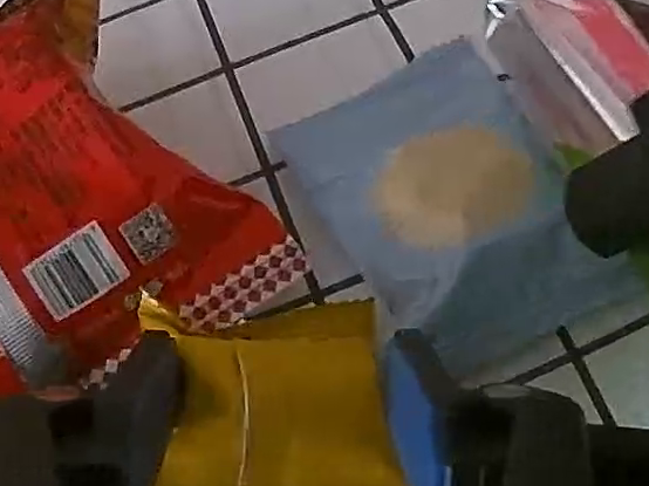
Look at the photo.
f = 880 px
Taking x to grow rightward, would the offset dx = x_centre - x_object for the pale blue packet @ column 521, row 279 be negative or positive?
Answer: Negative
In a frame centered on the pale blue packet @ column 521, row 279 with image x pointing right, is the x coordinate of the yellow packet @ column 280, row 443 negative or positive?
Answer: Negative
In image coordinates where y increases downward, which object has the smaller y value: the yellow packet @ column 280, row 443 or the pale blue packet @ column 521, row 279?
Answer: The pale blue packet
